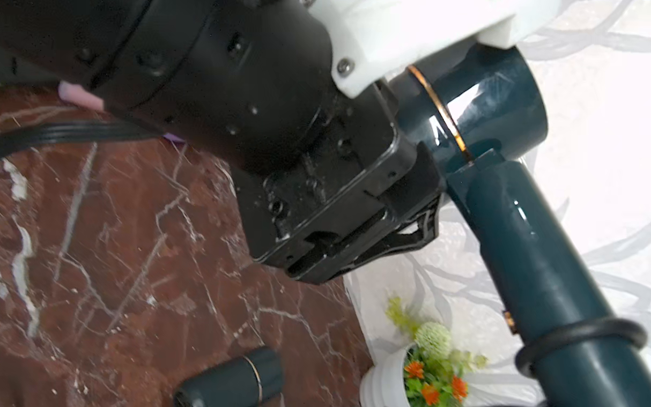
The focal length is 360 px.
Q1. How far is the handle at <553, 273> from point <473, 357>? Give it in m.
A1. 0.53 m

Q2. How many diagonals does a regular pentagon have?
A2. A regular pentagon has five diagonals.

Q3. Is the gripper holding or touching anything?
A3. Yes, it appears to be holding the dark teal device with the copper-coloured ring.

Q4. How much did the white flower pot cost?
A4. Can't tell from the photo.

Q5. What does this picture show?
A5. A black robot gripper is next to a dark teal tube-shaped device with a copper-coloured ring, above a reddish-brown marbled surface with a potted plant and another dark cylinder nearby.

Q6. Depth to point <473, 357>, please. Give it in m.
A6. 0.58 m

Q7. Could you estimate how far point <1, 69> is from the camera? Give it in m.
A7. 0.48 m

Q8. What depth would a depth sensor at the camera report for the handle at <553, 273>? Give it in m.
A8. 0.13 m

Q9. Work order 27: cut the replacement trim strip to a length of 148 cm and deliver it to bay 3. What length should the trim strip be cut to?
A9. The trim strip should be cut to 148 cm.

